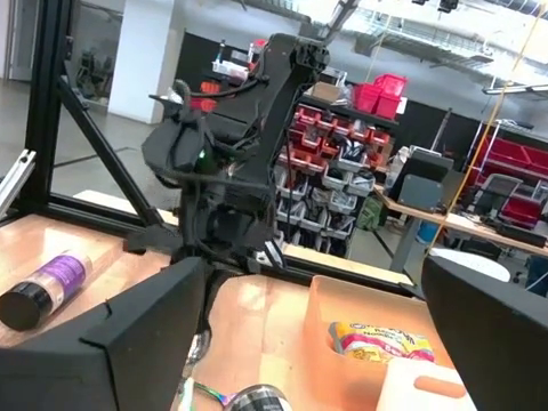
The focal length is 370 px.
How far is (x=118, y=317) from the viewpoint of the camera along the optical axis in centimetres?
6.8

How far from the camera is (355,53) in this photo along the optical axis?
180.39 inches

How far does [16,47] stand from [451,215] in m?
5.733

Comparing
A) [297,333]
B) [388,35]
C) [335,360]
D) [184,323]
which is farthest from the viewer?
[388,35]

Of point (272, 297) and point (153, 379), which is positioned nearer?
point (153, 379)

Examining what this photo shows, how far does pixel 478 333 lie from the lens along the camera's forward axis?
80mm

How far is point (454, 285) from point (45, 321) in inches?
16.76

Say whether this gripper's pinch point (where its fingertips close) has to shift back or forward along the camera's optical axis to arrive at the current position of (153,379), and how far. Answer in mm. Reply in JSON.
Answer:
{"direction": "back", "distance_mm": 34}

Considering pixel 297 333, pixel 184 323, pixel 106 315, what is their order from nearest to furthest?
pixel 106 315 → pixel 184 323 → pixel 297 333

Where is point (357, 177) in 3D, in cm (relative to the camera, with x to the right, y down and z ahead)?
(50.8, -16.9, 223.2)

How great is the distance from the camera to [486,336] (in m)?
0.078

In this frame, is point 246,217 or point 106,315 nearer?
point 106,315

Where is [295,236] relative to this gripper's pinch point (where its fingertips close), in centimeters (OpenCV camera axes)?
(12.4, 18.0, 224.4)

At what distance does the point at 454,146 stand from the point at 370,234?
5.853 ft

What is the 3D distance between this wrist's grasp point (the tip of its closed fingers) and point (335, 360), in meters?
0.306

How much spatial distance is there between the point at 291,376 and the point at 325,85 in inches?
80.25

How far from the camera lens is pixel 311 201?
232.5 centimetres

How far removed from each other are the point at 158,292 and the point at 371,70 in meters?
4.983

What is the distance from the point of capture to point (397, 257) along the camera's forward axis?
2.695 m

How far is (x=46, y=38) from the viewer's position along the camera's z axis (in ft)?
1.822

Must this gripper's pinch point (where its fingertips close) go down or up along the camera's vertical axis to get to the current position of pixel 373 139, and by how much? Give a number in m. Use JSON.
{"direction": "up", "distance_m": 0.408}

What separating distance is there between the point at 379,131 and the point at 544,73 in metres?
3.484

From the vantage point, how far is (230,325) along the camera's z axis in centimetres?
48.0

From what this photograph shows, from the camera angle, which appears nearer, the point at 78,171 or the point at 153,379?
the point at 153,379

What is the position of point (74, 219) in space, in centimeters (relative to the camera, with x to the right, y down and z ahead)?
(-34.2, 2.4, 63.3)

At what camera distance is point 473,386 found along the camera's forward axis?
8.3cm

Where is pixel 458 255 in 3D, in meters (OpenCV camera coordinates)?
(1.059, 0.285, 2.103)
